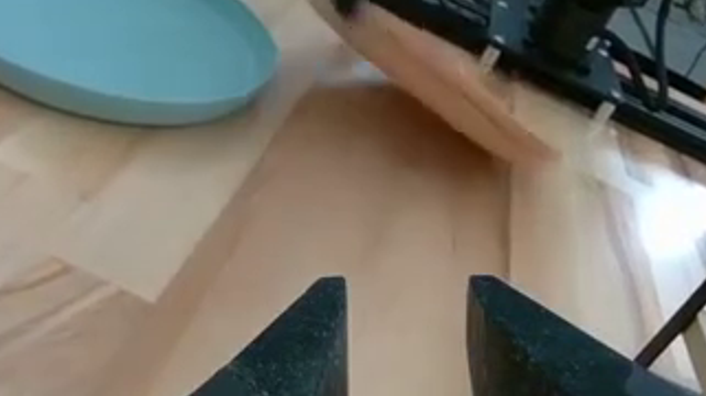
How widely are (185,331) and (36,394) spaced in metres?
0.054

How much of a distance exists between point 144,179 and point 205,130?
0.054 meters

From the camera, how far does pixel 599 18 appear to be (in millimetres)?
567

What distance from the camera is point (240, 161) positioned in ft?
1.105

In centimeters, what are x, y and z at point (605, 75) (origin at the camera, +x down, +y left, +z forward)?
(-10.2, -21.1, 59.4)

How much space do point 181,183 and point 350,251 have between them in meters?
0.080

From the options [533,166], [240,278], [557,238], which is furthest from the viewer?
[533,166]

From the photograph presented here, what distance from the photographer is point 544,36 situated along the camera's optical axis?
1.907 ft

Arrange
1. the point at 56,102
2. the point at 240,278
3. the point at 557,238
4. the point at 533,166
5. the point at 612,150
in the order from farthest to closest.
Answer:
the point at 612,150, the point at 533,166, the point at 557,238, the point at 56,102, the point at 240,278

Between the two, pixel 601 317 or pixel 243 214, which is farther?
pixel 601 317

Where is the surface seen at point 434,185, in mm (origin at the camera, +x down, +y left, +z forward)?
(-7, -44, 391)

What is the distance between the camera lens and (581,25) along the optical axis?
1.870ft

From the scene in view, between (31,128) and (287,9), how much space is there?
246mm

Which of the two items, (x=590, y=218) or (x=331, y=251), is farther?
(x=590, y=218)

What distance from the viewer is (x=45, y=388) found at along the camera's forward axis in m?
0.210

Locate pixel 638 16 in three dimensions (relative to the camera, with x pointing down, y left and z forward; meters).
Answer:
(-0.151, -0.237, 0.590)

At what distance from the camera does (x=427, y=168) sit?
0.405m

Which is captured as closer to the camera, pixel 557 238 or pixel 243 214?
pixel 243 214

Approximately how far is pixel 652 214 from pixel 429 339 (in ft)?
0.823

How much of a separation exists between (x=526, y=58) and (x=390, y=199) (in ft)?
0.852

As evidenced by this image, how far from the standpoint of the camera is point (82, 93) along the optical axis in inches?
11.91

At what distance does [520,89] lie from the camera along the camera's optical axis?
1.837 feet

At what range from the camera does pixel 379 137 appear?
1.346 ft
